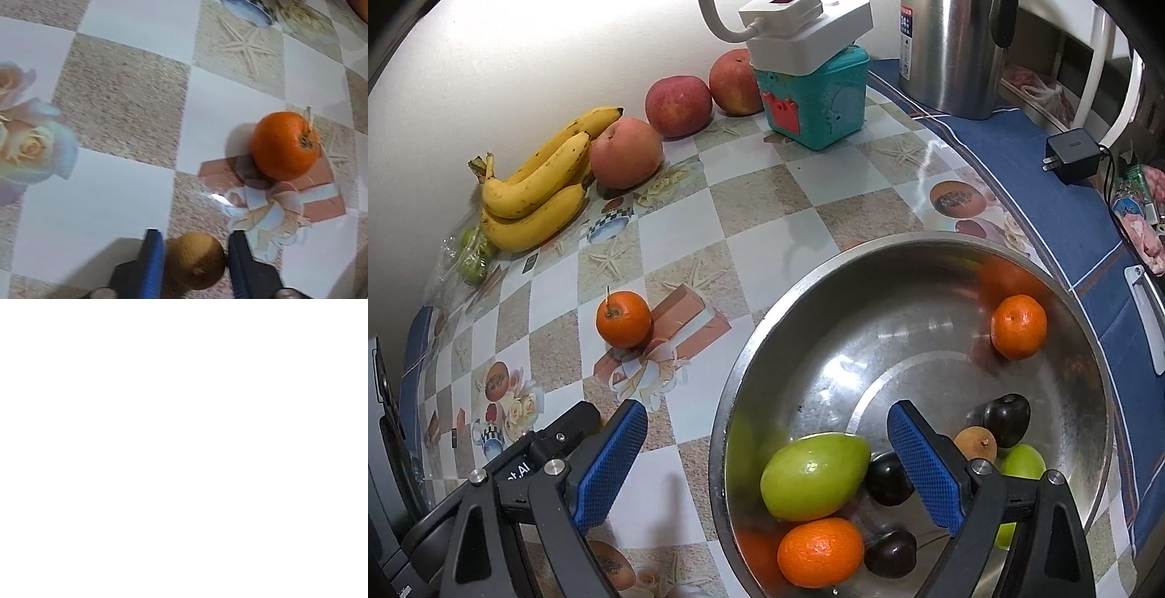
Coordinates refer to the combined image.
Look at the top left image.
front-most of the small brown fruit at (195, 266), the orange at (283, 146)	the small brown fruit
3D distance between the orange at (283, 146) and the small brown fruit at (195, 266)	6.9 cm
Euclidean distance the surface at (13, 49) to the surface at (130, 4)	7.2 cm
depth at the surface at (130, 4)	16.4 cm
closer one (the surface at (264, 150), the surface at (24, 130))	the surface at (24, 130)
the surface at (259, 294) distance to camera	7.8 cm
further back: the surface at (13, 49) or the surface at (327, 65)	the surface at (327, 65)
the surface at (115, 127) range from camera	14.0 cm
